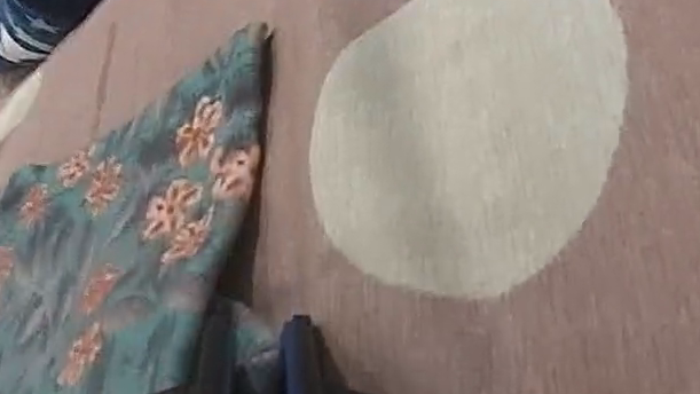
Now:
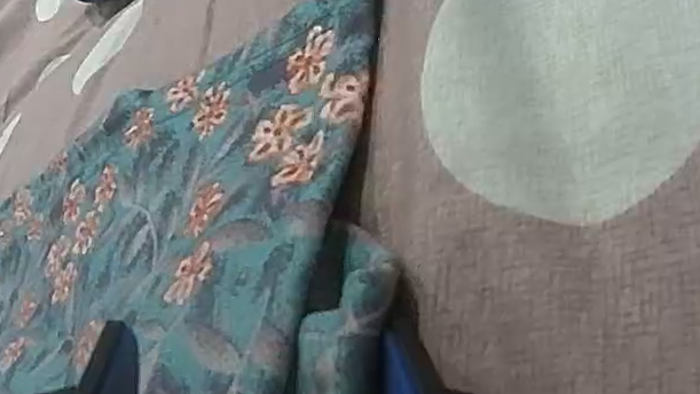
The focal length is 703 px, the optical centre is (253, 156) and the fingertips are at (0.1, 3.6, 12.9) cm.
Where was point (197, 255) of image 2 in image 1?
[88, 336]
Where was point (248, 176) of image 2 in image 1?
[140, 255]
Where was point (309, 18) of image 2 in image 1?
[197, 89]
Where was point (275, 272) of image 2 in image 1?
[158, 348]
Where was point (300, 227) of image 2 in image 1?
[182, 301]
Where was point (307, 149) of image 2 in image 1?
[197, 226]
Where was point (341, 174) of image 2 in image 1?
[227, 248]
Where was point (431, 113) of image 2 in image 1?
[320, 189]
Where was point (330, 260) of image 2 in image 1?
[214, 339]
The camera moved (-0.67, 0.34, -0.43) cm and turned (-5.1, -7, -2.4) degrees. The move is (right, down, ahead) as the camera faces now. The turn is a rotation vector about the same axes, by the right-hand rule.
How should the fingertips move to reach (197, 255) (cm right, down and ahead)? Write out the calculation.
Same point in image 1: (88, 336)
Lens distortion: too large to triangulate
Estimated depth ≈ 17.0 cm
Right of the camera = (x − centre x) × depth / focal length = (197 − 253) × 17.0 / 703 = -1.4 cm
Down from the camera = (y − centre y) × depth / focal length = (255 − 156) × 17.0 / 703 = 2.4 cm
Offset = (right, down, depth) − fingertips = (-1.4, 2.4, 17.0) − (0.1, 3.6, 12.9) = (-1.5, -1.2, 4.1) cm
Would closing now pinch that exact spot? no
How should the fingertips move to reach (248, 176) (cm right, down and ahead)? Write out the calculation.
Same point in image 1: (140, 255)
Lens distortion: too large to triangulate
Estimated depth ≈ 17.2 cm
Right of the camera = (x − centre x) × depth / focal length = (248 − 253) × 17.2 / 703 = -0.1 cm
Down from the camera = (y − centre y) × depth / focal length = (176 − 156) × 17.2 / 703 = 0.5 cm
Offset = (right, down, depth) − fingertips = (-0.1, 0.5, 17.2) − (0.1, 3.6, 12.9) = (-0.2, -3.1, 4.3) cm
Would closing now pinch that exact spot? no
